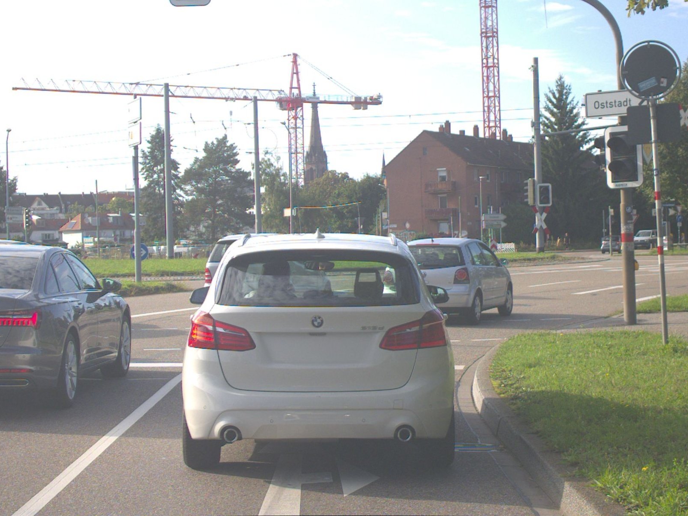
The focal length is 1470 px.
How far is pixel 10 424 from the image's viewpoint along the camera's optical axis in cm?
1210

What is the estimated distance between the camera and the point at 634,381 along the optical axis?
13.1 metres

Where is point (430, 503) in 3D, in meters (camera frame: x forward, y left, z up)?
(8.63, -0.51, -1.43)

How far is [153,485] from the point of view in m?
9.22

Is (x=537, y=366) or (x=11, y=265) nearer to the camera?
(x=11, y=265)

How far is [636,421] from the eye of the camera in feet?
34.7

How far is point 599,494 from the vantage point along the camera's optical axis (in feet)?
25.9

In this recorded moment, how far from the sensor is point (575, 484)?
8365 millimetres

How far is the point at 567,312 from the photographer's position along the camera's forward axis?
27582mm

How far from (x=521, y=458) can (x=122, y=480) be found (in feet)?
9.45

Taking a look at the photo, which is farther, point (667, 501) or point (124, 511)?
point (124, 511)

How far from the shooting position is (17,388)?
39.3 feet

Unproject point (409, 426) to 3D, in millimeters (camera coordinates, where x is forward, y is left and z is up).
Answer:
(8862, -391, -1007)

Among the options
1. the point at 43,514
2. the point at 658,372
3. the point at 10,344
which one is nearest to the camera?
the point at 43,514

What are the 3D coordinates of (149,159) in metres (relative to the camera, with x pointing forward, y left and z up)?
(38.36, 5.07, 2.54)

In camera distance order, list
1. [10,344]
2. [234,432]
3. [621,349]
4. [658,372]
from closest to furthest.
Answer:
[234,432] → [10,344] → [658,372] → [621,349]

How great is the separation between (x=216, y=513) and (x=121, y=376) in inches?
298

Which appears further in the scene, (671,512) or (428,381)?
(428,381)

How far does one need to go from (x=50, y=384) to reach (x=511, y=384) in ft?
14.1

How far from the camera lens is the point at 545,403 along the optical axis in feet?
38.9

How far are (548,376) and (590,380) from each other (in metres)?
0.62

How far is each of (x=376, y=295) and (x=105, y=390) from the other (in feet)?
20.0

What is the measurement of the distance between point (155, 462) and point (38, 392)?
7.84 feet
